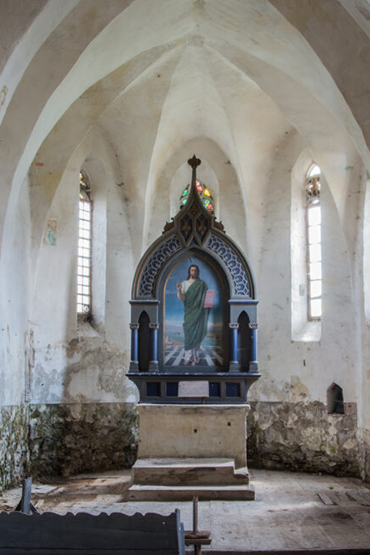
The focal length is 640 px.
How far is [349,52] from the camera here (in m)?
8.13

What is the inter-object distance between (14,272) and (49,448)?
3178mm

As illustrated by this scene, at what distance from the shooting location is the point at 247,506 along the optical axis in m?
7.73

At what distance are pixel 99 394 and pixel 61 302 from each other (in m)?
1.82

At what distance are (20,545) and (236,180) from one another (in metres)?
9.55

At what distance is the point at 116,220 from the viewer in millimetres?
12401

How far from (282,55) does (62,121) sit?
3661mm

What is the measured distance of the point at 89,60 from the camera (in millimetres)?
8858

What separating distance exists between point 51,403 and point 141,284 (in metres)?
2.81

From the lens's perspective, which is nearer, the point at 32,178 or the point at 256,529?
the point at 256,529

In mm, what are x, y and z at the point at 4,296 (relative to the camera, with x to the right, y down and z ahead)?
(-2610, 283, 9156)

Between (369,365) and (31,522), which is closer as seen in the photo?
(31,522)

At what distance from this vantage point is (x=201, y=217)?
1009 cm

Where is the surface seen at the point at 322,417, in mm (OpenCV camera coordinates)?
(2401, 2450, 11028)

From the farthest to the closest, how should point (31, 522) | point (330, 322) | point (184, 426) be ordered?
point (330, 322) > point (184, 426) > point (31, 522)

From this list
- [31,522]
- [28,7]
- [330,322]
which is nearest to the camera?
[31,522]

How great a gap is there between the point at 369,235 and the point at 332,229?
1.13 m

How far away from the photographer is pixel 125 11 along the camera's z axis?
868cm

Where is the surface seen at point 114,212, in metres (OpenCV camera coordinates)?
(-1.37, -1.25, 12.41)

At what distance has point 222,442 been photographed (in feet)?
30.5

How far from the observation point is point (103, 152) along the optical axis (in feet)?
40.0

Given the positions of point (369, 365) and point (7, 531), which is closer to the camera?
point (7, 531)

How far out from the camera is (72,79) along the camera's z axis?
880 cm
